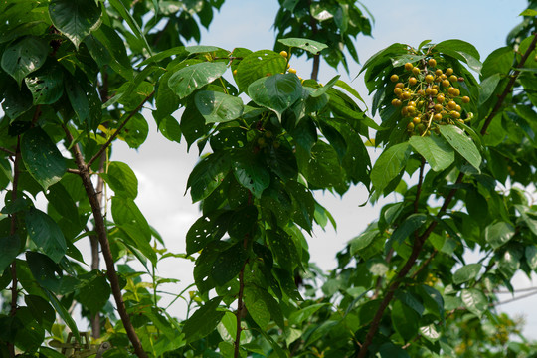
Prompt: Estimate the true distance between the hanging fruit bunch at (429, 96) and the green leaf at (42, 157). (in feet)
Response: 1.8 feet

Prompt: How far do you reckon the tree branch at (118, 131) is from the point at (527, 48) (feet)?
Response: 2.5 feet

Prompt: Along the viewing direction, how far away is the green leaf at (42, 157) (feet)?
Response: 4.2 feet

Prompt: How much distance separates the camera from the point at (5, 95) (feet)?
Response: 4.2 feet

Prompt: For the hanging fruit bunch at (429, 96) and the point at (527, 48), which is farther from the camera?
Response: the point at (527, 48)

